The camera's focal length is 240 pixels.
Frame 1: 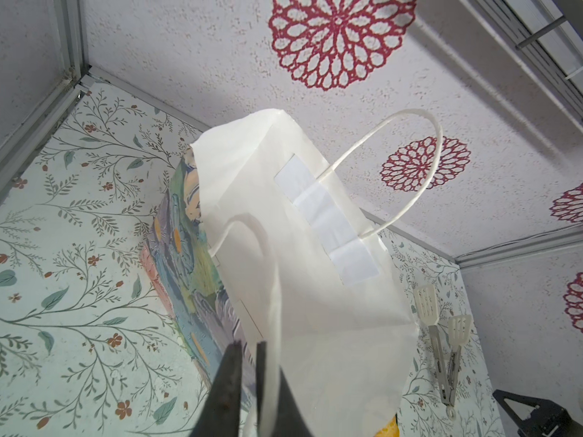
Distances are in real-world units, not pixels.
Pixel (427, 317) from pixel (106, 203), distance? 77.3 cm
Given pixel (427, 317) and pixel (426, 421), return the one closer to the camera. pixel (426, 421)
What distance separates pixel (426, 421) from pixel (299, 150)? 61.8 cm
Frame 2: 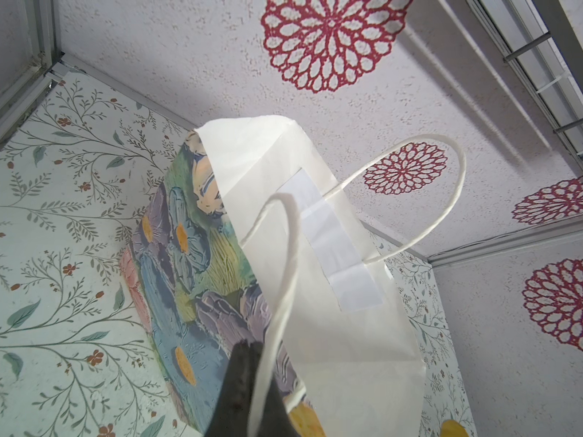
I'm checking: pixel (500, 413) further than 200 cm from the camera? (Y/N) N
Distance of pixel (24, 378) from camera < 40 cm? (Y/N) Y
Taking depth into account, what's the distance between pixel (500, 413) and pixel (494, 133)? 68.7 cm
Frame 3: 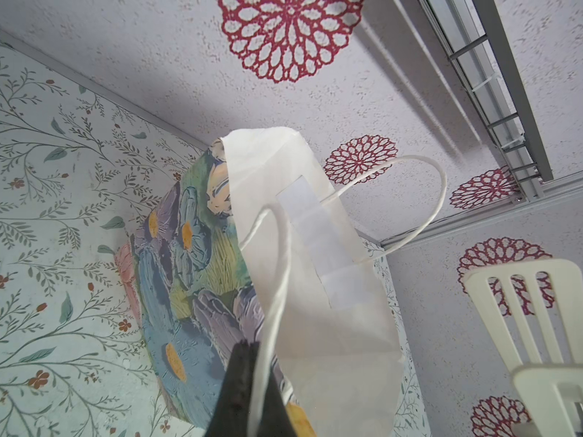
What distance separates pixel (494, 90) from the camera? 48.8 cm
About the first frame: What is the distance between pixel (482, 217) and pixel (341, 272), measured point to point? 71.0 cm
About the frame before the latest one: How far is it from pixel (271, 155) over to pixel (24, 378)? 33.5 cm
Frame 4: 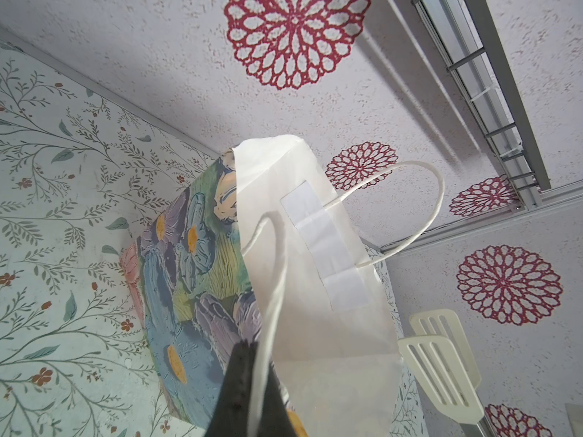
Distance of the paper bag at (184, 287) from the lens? 18.9 cm
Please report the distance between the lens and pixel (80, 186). 30.5 cm
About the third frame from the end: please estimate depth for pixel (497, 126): 55.4 cm
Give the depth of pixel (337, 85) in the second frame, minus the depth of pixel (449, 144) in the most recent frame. -16.5 cm
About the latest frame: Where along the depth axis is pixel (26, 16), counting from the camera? 30.4 cm
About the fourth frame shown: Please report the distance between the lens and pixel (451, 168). 70.6 cm
